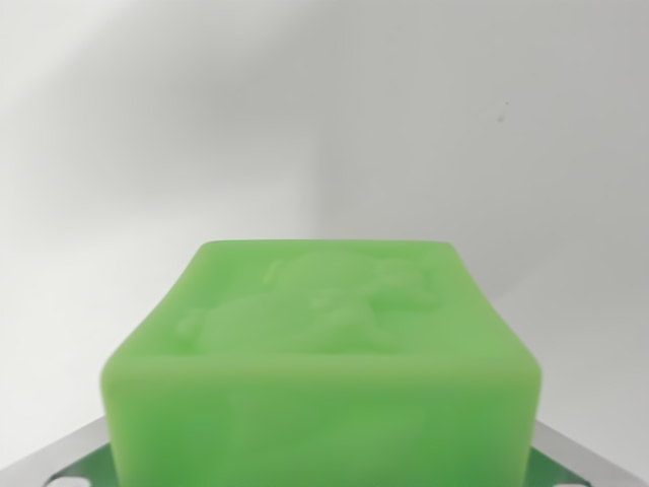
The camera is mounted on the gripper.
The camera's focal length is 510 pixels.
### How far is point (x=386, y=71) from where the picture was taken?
~13.5 cm

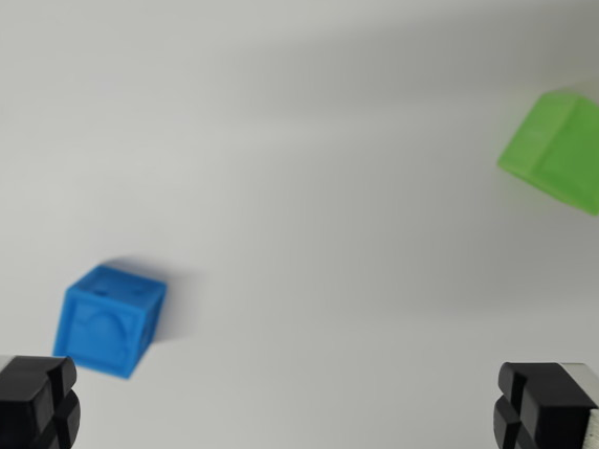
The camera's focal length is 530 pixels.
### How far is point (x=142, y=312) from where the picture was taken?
~35.0 cm

